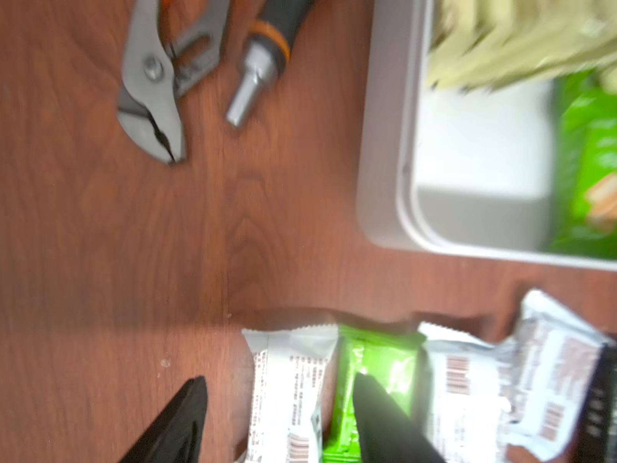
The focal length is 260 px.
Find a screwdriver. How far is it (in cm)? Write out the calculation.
Pixel: (281, 18)
Edge pixels: (246, 51), (284, 68)
Apparent size = √((284 - 246)² + (68 - 51)²) = 42 px
Real size ≈ 2.1 cm
Depth = focal length × real size / apparent size = 260 × 2.1 / 42 = 13.0 cm
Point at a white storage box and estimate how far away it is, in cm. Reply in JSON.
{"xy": [458, 155], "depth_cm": 15.7}
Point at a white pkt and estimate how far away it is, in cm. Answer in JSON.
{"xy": [291, 354], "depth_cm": 14.1}
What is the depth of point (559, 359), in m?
0.15
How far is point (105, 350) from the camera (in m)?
0.15
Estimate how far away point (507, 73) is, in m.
0.13
